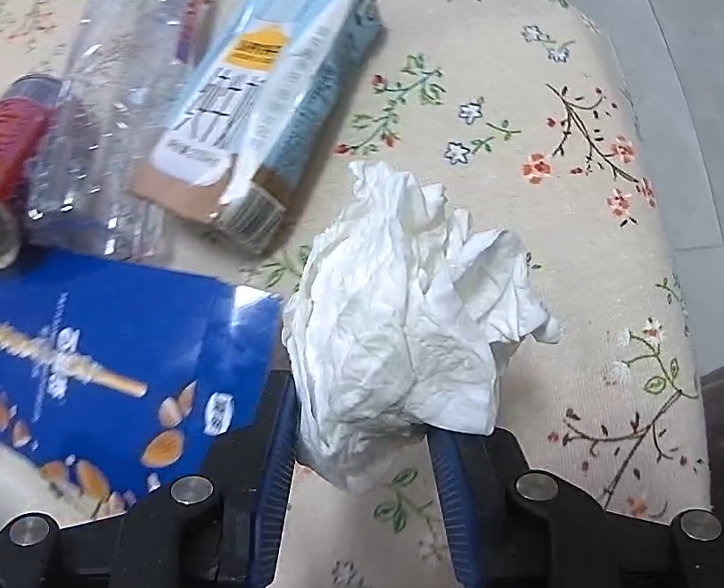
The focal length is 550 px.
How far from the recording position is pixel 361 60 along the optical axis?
21.2cm

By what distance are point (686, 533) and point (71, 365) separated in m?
0.201

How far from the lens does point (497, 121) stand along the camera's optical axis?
0.632ft

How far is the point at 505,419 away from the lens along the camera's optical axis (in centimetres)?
16.9

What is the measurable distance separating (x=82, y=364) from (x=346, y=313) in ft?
0.431

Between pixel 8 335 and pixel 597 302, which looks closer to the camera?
pixel 597 302

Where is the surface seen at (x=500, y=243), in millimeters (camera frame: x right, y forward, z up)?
(27, 104, 10)

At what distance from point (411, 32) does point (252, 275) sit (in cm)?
12.0

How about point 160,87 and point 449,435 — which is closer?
point 449,435

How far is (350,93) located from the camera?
21.2 centimetres

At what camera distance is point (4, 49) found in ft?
0.972

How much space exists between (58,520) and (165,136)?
0.571 feet

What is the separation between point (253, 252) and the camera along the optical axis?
0.198 m

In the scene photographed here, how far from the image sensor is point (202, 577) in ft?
0.220

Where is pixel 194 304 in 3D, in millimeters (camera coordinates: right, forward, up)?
(-56, 180, -4)

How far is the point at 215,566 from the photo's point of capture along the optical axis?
70mm

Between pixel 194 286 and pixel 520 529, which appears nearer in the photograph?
pixel 520 529

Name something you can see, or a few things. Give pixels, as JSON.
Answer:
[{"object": "clear plastic bottle", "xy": [129, 83]}]
